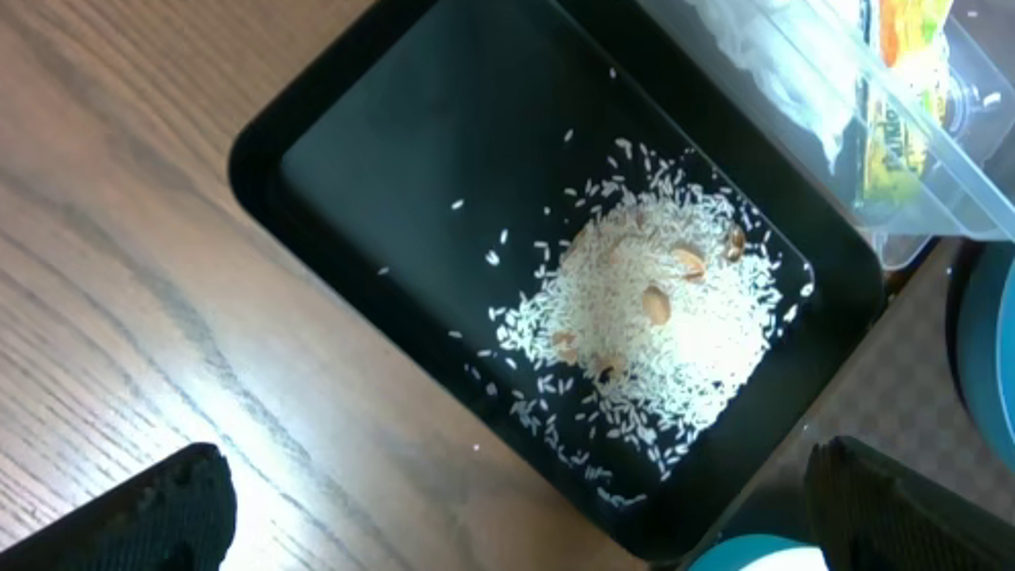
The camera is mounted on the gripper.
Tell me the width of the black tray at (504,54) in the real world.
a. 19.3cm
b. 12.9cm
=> a
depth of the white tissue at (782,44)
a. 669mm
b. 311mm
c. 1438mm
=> b
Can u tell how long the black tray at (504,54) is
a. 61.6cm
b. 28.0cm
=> b
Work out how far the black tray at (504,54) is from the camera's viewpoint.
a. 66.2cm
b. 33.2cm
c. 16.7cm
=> b
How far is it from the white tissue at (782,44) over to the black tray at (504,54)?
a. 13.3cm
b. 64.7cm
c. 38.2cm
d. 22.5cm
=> a
